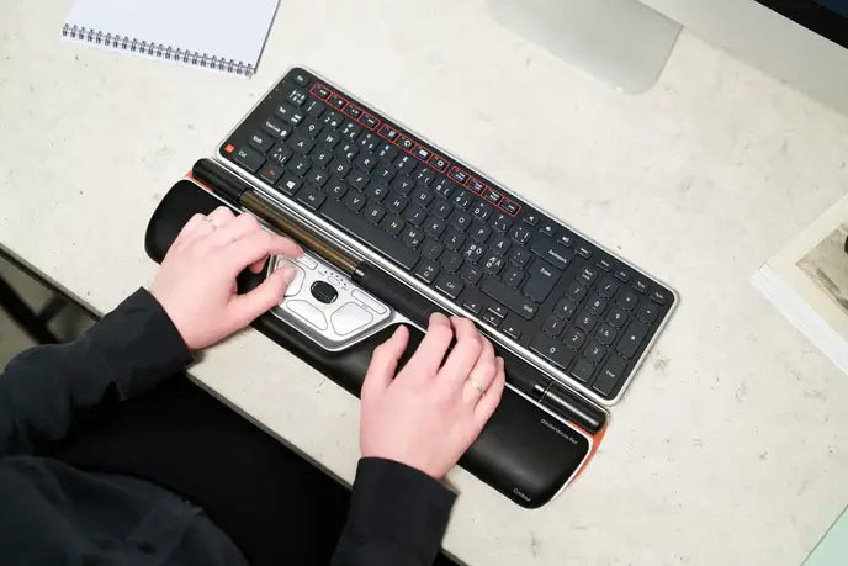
The shift key at pixel (509, 297) or the black keyboard bigger? black keyboard
Tell me how far into the scene the shift key at pixel (509, 297) sits, measured from the camera. (Unit: centimeters) 99
Which would need a longer box to fit in, the notebook spiral binding or the keyboard key at pixel (369, 232)? notebook spiral binding
